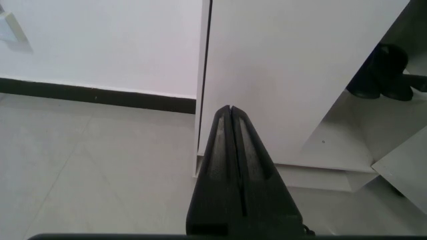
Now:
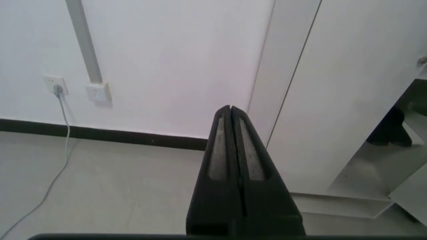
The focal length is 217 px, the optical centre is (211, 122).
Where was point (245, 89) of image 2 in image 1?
[196, 22]
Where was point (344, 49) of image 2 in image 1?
out of view
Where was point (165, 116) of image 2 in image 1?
[100, 63]
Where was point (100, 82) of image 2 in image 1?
[1, 11]
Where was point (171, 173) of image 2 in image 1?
[111, 136]
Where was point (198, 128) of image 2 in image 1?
[147, 83]
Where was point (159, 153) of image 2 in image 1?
[101, 112]
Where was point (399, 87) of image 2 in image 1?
out of view
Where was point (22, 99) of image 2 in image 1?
out of view
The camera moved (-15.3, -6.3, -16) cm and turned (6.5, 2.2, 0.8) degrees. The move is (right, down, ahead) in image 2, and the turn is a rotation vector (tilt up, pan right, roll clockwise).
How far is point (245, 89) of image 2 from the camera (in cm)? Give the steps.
Same point in image 1: (196, 22)
Lens distortion: small
Corrected for the turn = (196, 22) rotated by (-6.5, -2.2, -0.8) degrees = (187, 50)
Shift in x = 187 - 245 = -58 px
Pixels from centre = 187 - 211 = -24 px
Depth = (focal length * move right - pixels from centre * move ahead) / shift = (217 * (-15.3) - (-24) * (-16)) / (-58) = (-3320.1 - 384) / (-58) = -3704.1 / (-58) = 63.9 cm
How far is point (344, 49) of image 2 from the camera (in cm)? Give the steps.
Same point in image 1: out of view, so can't triangulate
Depth by eye ≈ 33.4 cm
